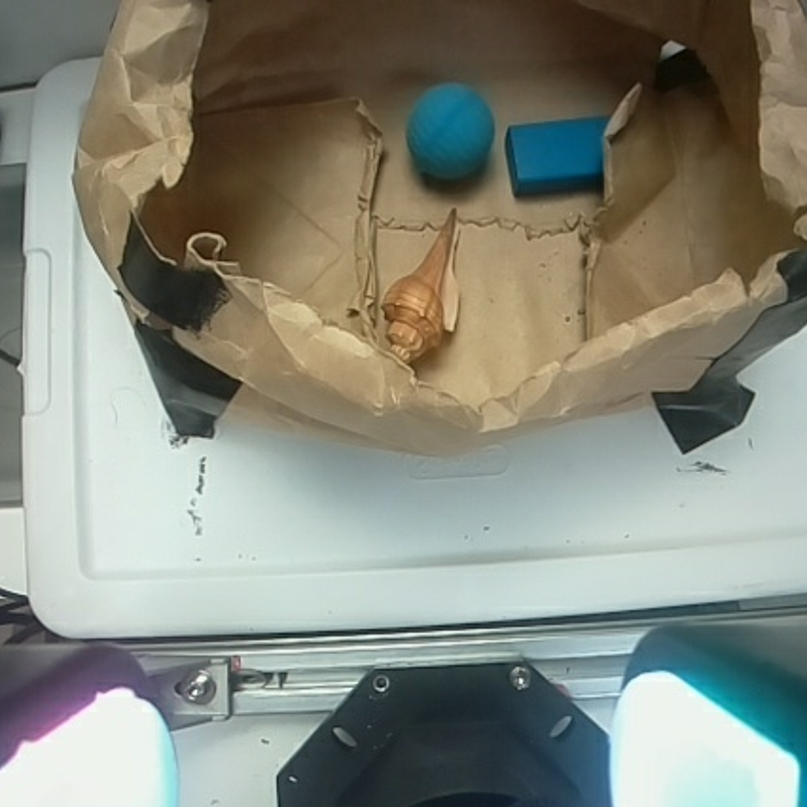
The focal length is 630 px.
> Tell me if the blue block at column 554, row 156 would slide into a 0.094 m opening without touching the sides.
yes
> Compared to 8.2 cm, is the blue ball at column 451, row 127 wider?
no
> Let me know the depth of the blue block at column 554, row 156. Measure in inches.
approximately 11.4 in
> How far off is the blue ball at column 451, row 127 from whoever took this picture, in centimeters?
approximately 28.1 cm
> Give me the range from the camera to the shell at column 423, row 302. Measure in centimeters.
approximately 27.0 cm
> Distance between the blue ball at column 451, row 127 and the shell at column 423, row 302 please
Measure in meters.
approximately 0.086 m
